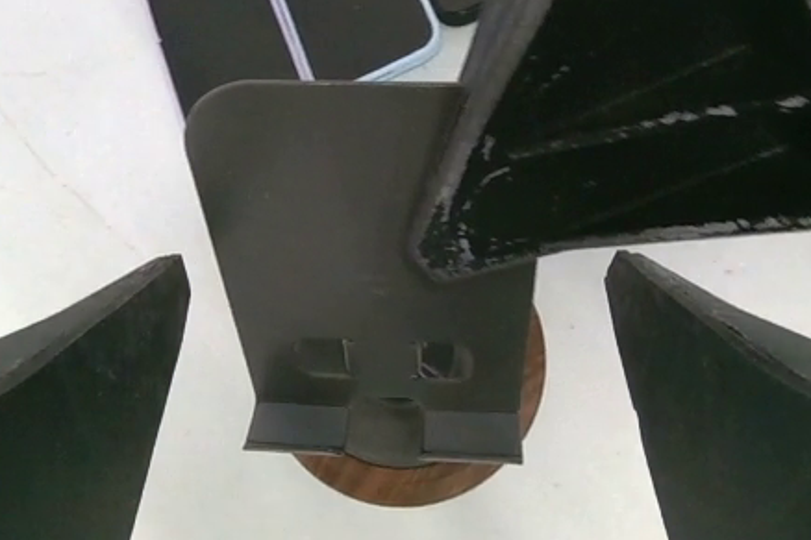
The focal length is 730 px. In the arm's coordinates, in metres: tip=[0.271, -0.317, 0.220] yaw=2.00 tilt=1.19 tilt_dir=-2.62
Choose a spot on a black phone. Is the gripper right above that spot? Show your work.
Black phone: pixel (219, 26)
Where the gripper would land: (404, 269)
Error right in the picture ≈ -0.153 m
Error up in the picture ≈ 0.181 m
Picture right, in the arm's axes = (cos(yaw), sin(yaw)) = (cos(2.00), sin(2.00)) = (-0.416, 0.909)
Picture up, in the arm's axes = (-sin(yaw), cos(yaw)) = (-0.909, -0.416)
Move = error right × picture right + error up × picture up = -0.153 × (-0.416, 0.909) + 0.181 × (-0.909, -0.416) = (-0.101, -0.214) m
New position = tip + move = (0.271, -0.317) + (-0.101, -0.214) = (0.170, -0.531) m
Distance to move = √((-0.101)² + (-0.214)²) = 0.237 m
Lined up (within 0.02 m)? 0.237 ≥ 0.02, so no
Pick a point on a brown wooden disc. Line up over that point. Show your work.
Brown wooden disc: pixel (432, 483)
Where the gripper would land: (404, 269)
Error right in the picture ≈ -0.010 m, after correcting for the viewing angle (in raw pixels, the point is right of the landing spot)
Error up in the picture ≈ -0.050 m
Picture right, in the arm's axes = (cos(yaw), sin(yaw)) = (cos(2.00), sin(2.00)) = (-0.416, 0.909)
Picture up, in the arm's axes = (-sin(yaw), cos(yaw)) = (-0.909, -0.416)
Move = error right × picture right + error up × picture up = -0.010 × (-0.416, 0.909) + (-0.050) × (-0.909, -0.416) = (0.050, 0.012) m
New position = tip + move = (0.271, -0.317) + (0.050, 0.012) = (0.321, -0.305) m
Distance to move = √(0.050² + 0.012²) = 0.051 m
Lined up already (within 0.02 m)? 0.051 ≥ 0.02, so no
